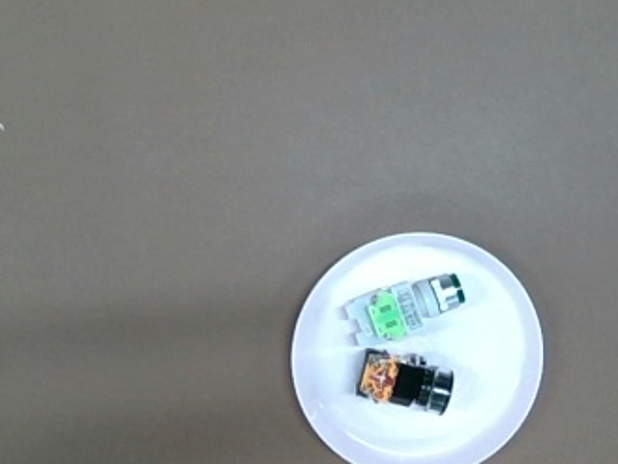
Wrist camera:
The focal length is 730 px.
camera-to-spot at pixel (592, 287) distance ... 53 cm
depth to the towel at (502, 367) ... Towel not found
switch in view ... YES
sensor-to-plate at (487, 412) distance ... 53 cm
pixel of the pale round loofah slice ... No pale round loofah slice in view
